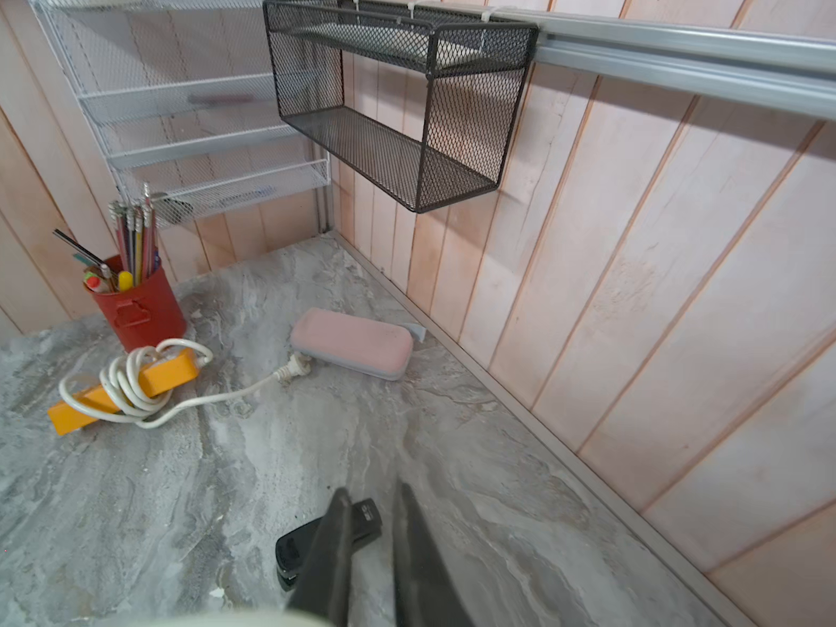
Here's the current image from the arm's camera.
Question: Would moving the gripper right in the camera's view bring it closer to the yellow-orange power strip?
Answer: no

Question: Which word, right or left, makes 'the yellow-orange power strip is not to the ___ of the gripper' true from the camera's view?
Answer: right

